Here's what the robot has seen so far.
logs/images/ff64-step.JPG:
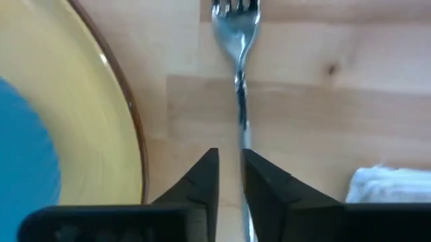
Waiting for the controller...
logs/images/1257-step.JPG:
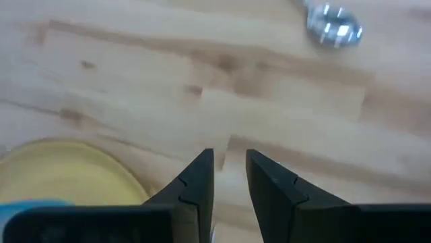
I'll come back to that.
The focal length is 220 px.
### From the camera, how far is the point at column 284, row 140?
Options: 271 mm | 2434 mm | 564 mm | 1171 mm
271 mm

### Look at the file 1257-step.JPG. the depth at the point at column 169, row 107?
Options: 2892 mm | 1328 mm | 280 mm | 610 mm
280 mm

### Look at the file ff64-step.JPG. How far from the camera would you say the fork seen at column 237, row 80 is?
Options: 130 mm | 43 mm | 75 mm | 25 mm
130 mm

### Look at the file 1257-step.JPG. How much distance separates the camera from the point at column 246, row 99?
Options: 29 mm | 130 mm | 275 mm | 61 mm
275 mm

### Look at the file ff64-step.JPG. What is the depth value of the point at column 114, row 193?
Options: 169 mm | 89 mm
169 mm

